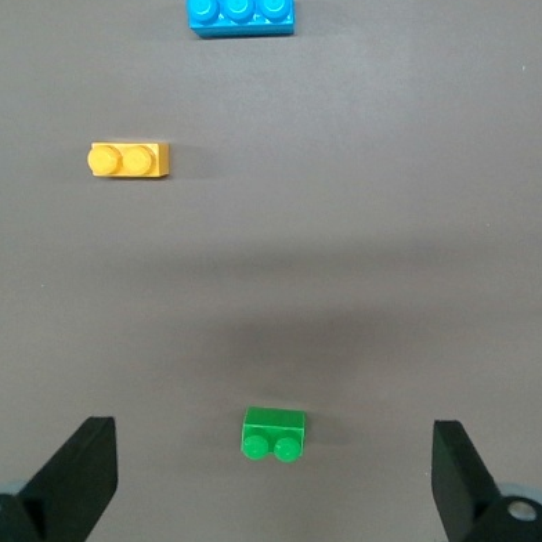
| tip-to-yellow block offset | 17 cm left, 10 cm up, 33 cm forward |
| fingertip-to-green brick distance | 41 cm |
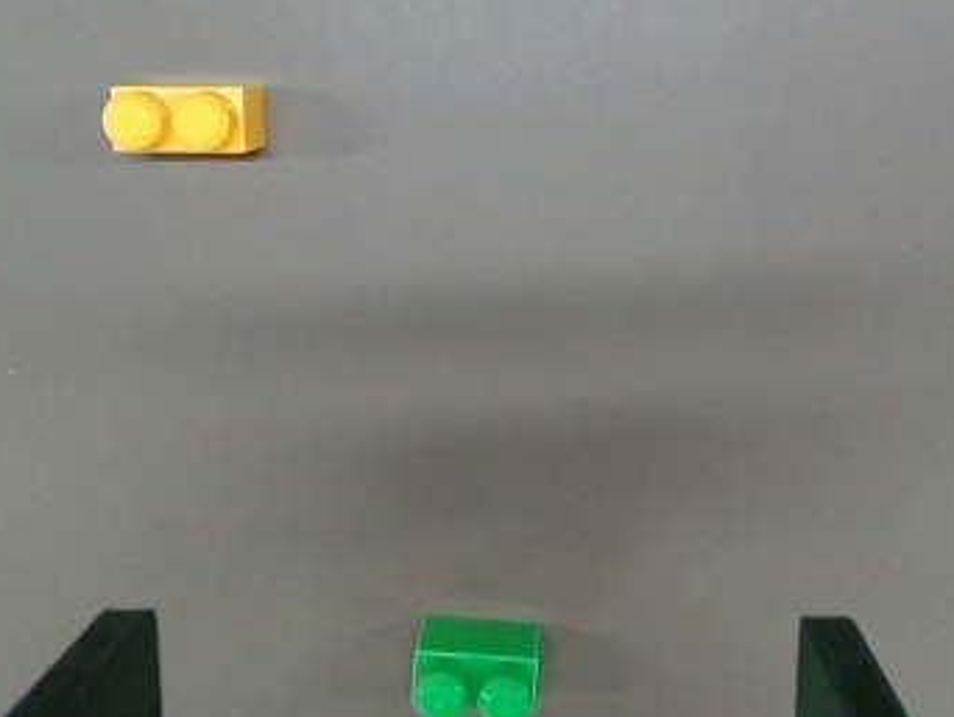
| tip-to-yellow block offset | 15 cm left, 8 cm up, 34 cm forward |
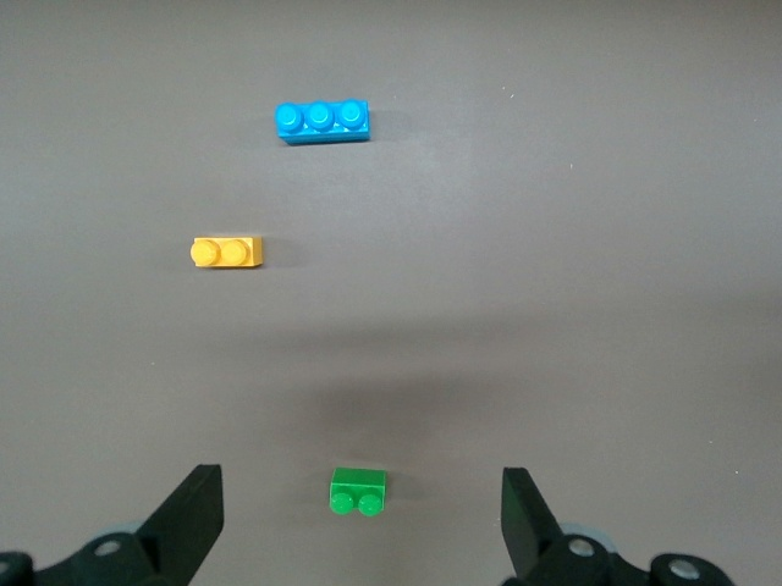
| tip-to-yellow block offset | 15 cm left, 8 cm up, 34 cm forward |
